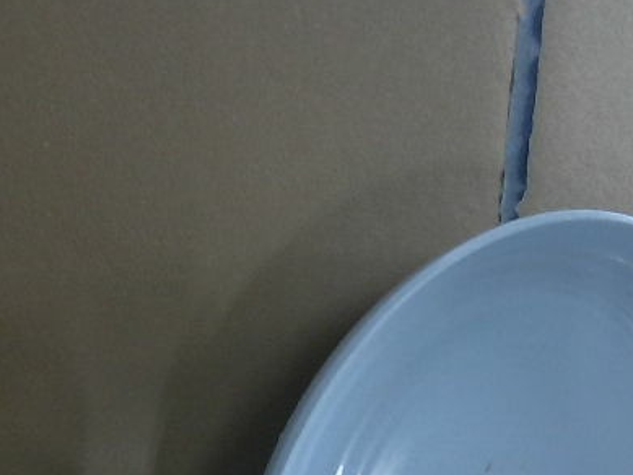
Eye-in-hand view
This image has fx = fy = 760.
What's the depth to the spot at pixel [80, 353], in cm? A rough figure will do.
around 17cm
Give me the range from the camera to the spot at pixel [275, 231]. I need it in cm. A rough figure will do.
around 19cm
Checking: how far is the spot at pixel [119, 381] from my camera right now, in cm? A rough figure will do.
around 18cm
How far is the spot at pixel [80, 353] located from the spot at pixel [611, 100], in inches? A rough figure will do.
around 7in
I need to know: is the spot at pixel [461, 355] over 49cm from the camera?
no
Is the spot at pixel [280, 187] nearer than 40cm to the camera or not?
yes
